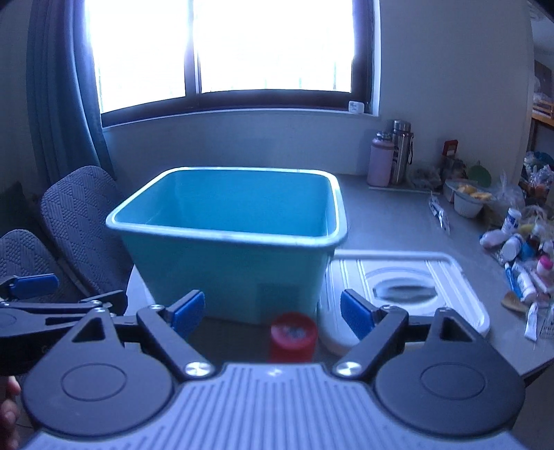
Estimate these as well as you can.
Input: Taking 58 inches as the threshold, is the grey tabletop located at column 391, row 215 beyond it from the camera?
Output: Nope
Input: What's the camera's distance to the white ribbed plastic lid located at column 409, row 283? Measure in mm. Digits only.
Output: 429
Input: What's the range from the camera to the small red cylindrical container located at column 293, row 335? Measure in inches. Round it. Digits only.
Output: 10
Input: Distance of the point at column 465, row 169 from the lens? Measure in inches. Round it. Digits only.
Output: 32
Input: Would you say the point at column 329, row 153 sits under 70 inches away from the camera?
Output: Yep
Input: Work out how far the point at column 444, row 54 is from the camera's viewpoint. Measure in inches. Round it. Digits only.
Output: 25
